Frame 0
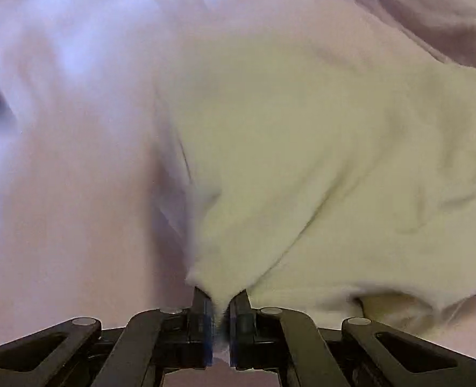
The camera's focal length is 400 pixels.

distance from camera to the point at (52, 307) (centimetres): 22.3
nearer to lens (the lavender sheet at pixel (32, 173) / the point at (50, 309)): point at (50, 309)
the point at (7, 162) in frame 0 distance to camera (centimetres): 29.0
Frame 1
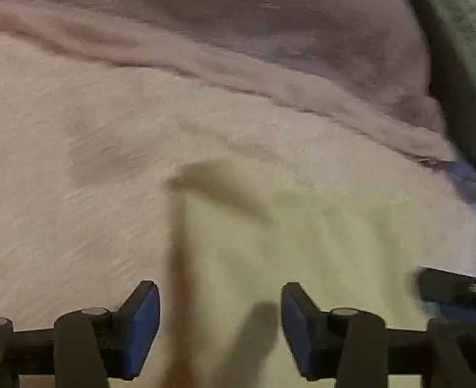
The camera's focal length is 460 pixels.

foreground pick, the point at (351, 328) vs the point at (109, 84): point at (351, 328)
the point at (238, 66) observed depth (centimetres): 26.1
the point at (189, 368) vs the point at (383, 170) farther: point at (383, 170)
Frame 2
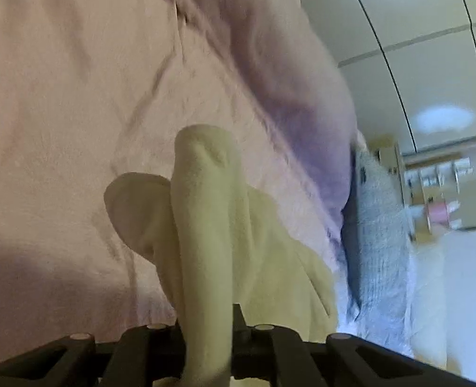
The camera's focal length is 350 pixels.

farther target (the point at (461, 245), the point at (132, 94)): point at (461, 245)
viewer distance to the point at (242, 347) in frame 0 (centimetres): 9.2
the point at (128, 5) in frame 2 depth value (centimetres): 37.4
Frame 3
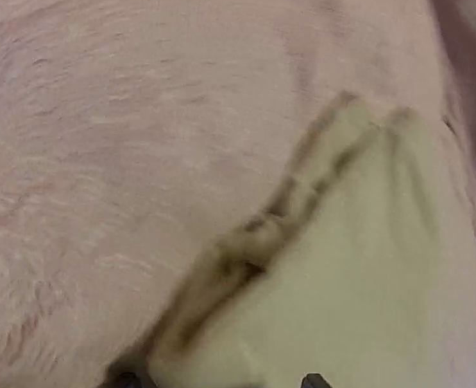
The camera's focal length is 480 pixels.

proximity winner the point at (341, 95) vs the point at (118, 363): point at (118, 363)
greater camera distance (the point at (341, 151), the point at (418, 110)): point at (418, 110)
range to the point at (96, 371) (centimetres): 13.3
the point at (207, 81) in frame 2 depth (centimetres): 48.3
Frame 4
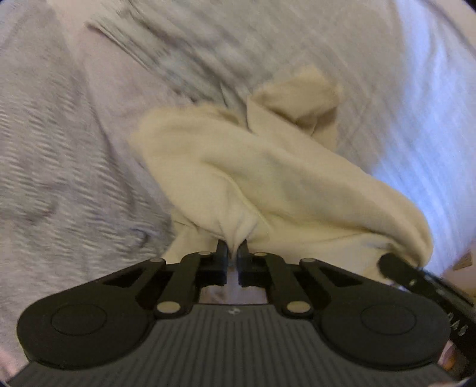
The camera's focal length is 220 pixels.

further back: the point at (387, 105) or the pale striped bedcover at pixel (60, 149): point at (387, 105)
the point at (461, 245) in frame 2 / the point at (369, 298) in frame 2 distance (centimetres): 131.6
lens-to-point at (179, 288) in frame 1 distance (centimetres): 18.5
